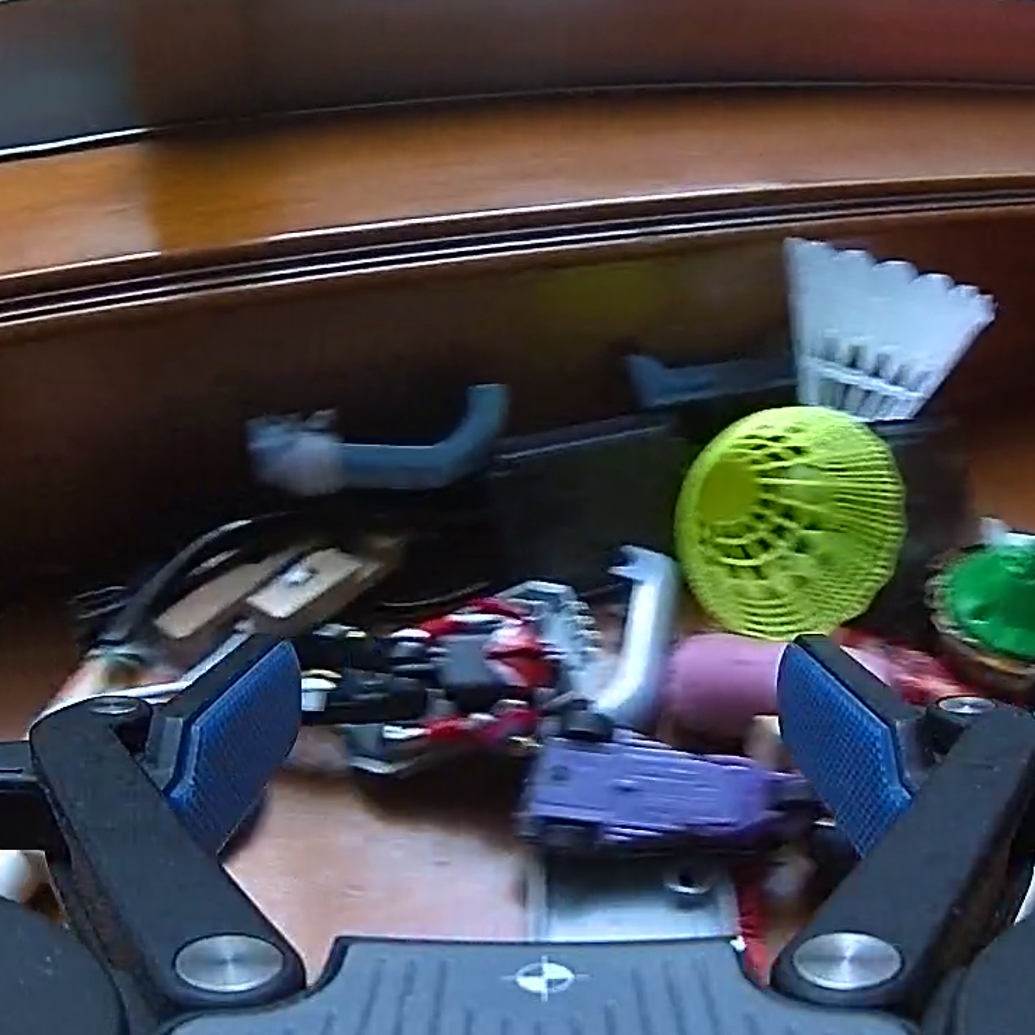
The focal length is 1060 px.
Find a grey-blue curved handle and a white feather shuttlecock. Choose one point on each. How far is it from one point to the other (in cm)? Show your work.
Grey-blue curved handle: pixel (418, 466), depth ≈ 28.5 cm
White feather shuttlecock: pixel (878, 340), depth ≈ 29.4 cm
Offset across the image ≈ 13.5 cm
Depth offset = 29.4 - 28.5 = 0.9 cm
Distance = √(offset across the image² + depth offset²) = √(13.5² + 0.9²) = 13.5 cm
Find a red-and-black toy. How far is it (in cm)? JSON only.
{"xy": [462, 676], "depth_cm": 23.9}
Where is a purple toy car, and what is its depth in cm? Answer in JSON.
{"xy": [644, 793], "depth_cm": 22.3}
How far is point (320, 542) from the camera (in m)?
0.286
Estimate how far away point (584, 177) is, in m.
0.321
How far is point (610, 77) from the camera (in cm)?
38.5
